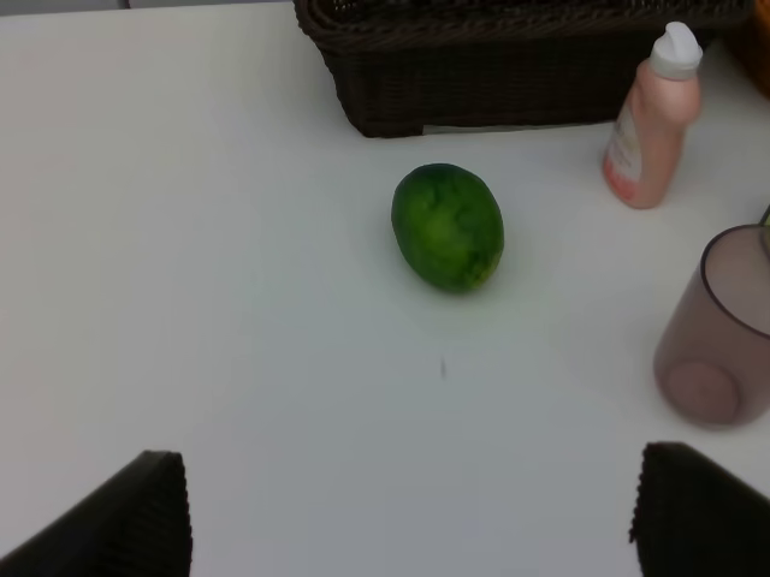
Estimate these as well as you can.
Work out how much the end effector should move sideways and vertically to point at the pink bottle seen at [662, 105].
Right by 0.155 m, up by 0.009 m
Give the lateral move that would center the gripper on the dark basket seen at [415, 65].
Right by 0.015 m
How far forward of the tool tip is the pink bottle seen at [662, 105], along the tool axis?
Roughly 0.332 m
